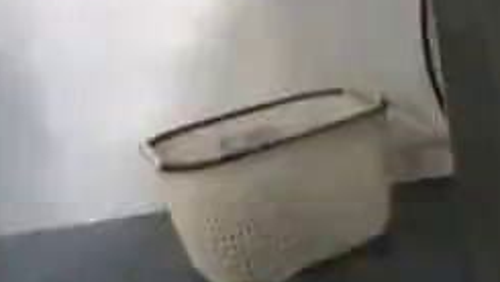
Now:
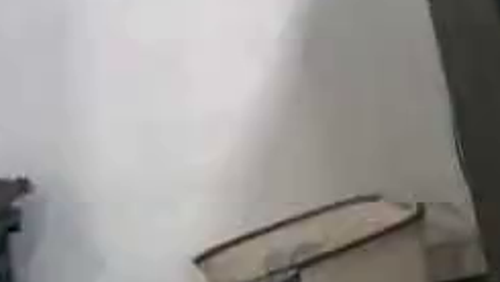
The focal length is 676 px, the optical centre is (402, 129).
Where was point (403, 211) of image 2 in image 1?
[365, 104]
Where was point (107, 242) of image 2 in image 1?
[56, 122]
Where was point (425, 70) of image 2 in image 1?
out of view
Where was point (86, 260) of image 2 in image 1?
[34, 140]
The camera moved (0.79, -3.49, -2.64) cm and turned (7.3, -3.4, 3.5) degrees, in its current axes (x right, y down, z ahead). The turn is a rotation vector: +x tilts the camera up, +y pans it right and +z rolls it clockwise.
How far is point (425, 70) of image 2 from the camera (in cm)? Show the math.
Match in image 1: out of view, so can't triangulate
Estimated depth ≈ 127.3 cm
